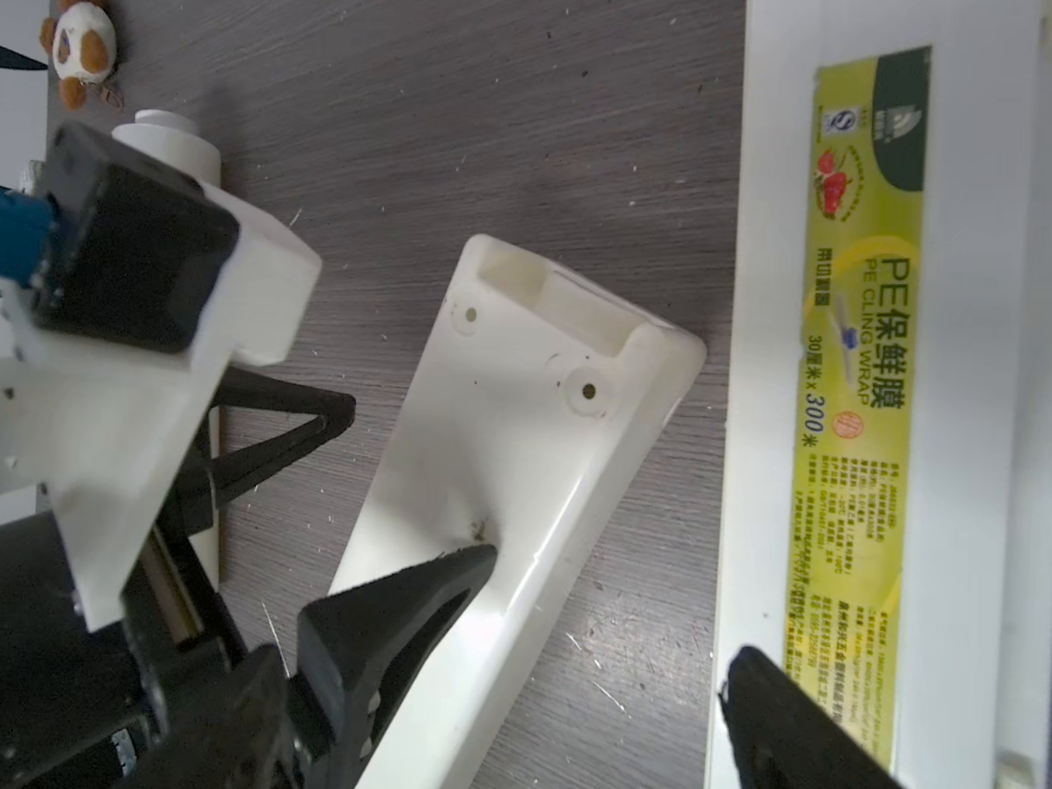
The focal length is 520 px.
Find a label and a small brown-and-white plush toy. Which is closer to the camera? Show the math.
Label: at (863, 264), depth ≈ 15.5 cm
Small brown-and-white plush toy: at (77, 37), depth ≈ 46.4 cm
Comparison: 15.5 < 46.4
Closer: label
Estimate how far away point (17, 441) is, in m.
0.111
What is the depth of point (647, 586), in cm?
22.9
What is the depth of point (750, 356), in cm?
17.6
